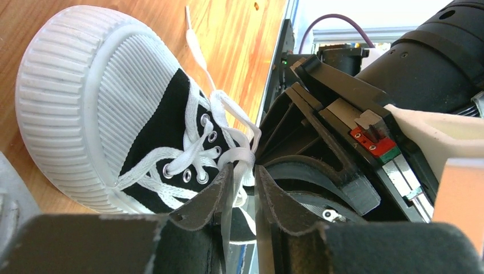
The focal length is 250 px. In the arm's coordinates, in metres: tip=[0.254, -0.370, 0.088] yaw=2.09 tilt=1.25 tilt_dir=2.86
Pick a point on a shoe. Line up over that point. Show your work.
Shoe: pixel (132, 140)
Going straight down, the gripper lands at: (244, 168)
Offset right in the picture ≈ -0.048 m
Offset up in the picture ≈ 0.021 m
Picture right, in the arm's axes = (cos(yaw), sin(yaw)) = (cos(2.09), sin(2.09)) = (-0.496, 0.868)
Picture up, in the arm's axes = (-sin(yaw), cos(yaw)) = (-0.868, -0.496)
Move = offset right * picture right + offset up * picture up = -0.048 * (-0.496, 0.868) + 0.021 * (-0.868, -0.496) = (0.006, -0.052) m
New position = tip + move = (0.254, -0.370) + (0.006, -0.052) = (0.260, -0.422) m
Distance to move = sqrt(0.006^2 + (-0.052)^2) = 0.052 m
Lined up before the move (within 0.02 m)? 0.052 >= 0.02, so no
